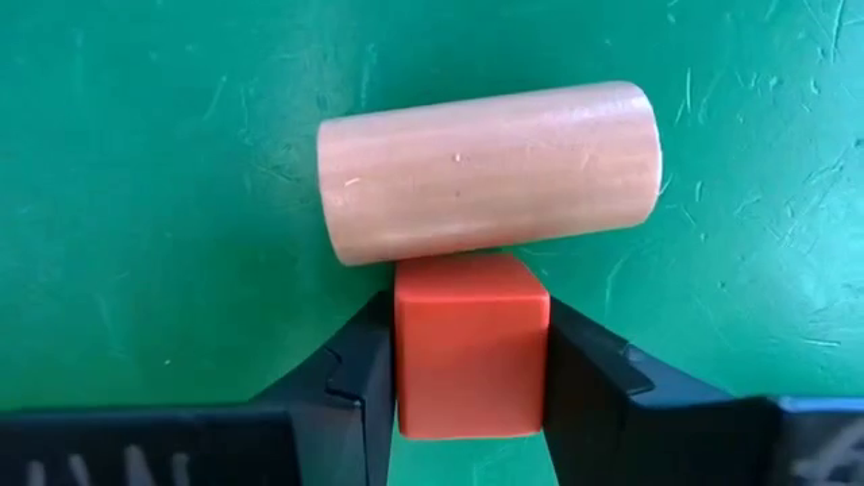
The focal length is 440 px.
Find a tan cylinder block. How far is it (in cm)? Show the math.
Position in the image: (510, 169)
Edges: (322, 195), (659, 149)
Size in pixels = √((659 − 322)² + (195 − 149)²) = 340 px
Real size ≈ 6.2 cm
Depth = focal length × real size ÷ size in pixels = 440 × 6.2 ÷ 340 = 8.0 cm
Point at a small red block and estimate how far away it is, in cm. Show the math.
Position in the image: (473, 299)
Edges: (397, 346), (546, 346)
Size in pixels = 546 − 397 = 149 px
Real size ≈ 2.8 cm
Depth = focal length × real size ÷ size in pixels = 440 × 2.8 ÷ 149 = 8.3 cm
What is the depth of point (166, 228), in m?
0.112
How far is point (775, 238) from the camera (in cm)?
12.2
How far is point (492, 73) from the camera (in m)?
0.109
